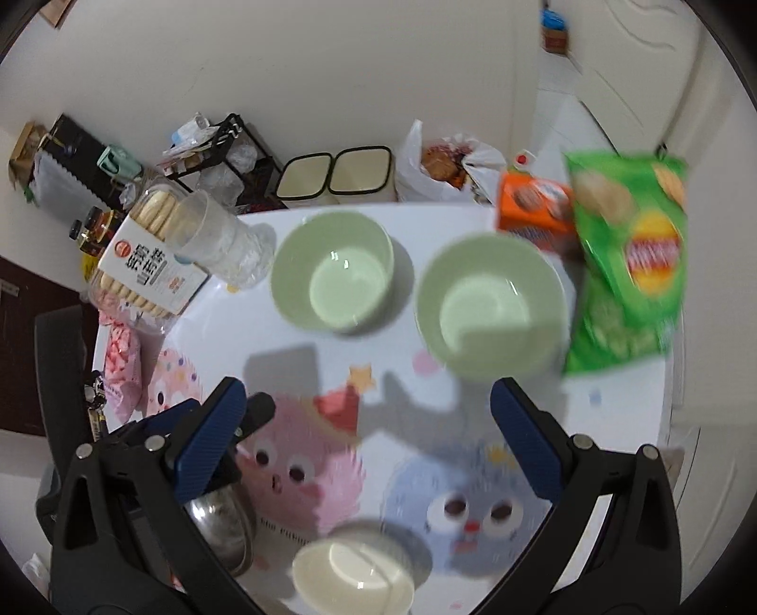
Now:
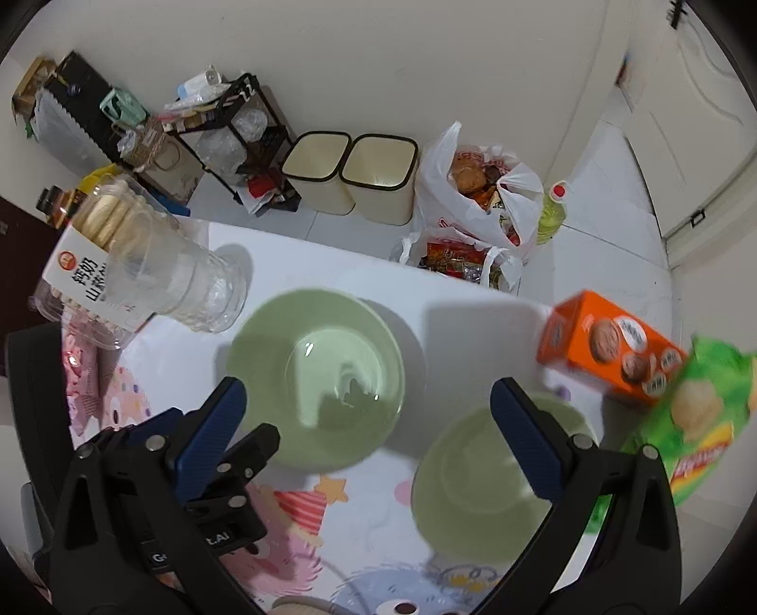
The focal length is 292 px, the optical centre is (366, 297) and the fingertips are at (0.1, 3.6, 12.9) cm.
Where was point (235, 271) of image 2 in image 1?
[264, 238]
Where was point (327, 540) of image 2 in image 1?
[365, 437]
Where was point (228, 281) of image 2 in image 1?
[260, 245]
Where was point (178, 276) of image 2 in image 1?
[224, 235]
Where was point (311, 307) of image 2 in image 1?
[326, 232]
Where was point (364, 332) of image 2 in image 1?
[366, 245]
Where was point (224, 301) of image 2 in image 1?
[257, 259]
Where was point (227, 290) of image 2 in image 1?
[258, 254]
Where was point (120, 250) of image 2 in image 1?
[172, 232]
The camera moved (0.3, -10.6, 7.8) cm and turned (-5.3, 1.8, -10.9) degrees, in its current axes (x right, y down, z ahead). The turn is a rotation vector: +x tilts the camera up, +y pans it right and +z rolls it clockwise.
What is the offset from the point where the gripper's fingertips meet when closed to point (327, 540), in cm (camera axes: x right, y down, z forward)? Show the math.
Match in image 1: (365, 437)
Lens distortion: too large to triangulate
Estimated depth ~ 18.5 cm
Right of the camera ~ -3.4 cm
Down from the camera ~ 21.0 cm
From the fingertips = (right, down, depth) - fingertips = (-3.4, 21.0, 18.5) - (0.1, 3.6, 12.9) = (-3.5, 17.4, 5.6) cm
Between the fingers? no
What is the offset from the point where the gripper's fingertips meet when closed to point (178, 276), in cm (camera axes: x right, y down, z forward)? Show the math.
Match in image 1: (224, 235)
Lens distortion: too large to triangulate
Estimated depth ~ 18.5 cm
Right of the camera ~ -14.0 cm
Down from the camera ~ -1.6 cm
From the fingertips = (right, down, depth) - fingertips = (-14.0, -1.6, 18.5) - (0.1, 3.6, 12.9) = (-14.1, -5.2, 5.6) cm
Between the fingers? no
